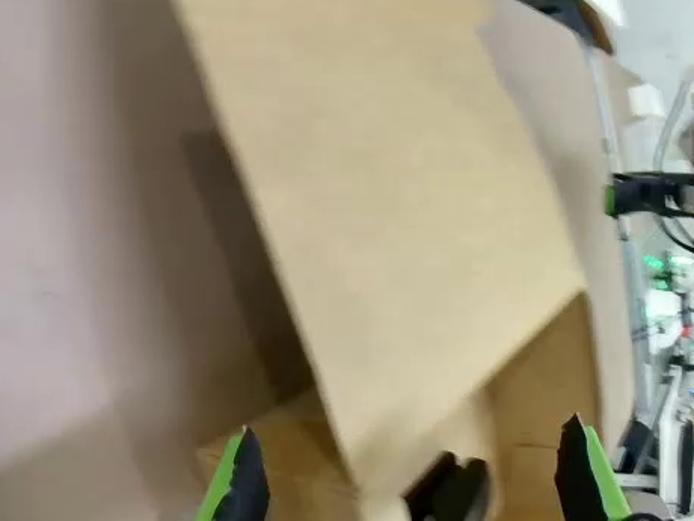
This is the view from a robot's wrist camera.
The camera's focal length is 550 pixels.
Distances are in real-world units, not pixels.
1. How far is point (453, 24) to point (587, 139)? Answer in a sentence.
The vector from point (453, 24) to point (587, 139) has a length of 456 millimeters.
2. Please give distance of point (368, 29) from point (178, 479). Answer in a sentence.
From point (368, 29) to point (178, 479) it is 201 millimeters.
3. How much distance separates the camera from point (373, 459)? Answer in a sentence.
The range from the camera to point (373, 459) is 156 millimeters.
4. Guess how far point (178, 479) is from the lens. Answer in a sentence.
Seen from the camera, point (178, 479) lies at a depth of 201 millimeters.
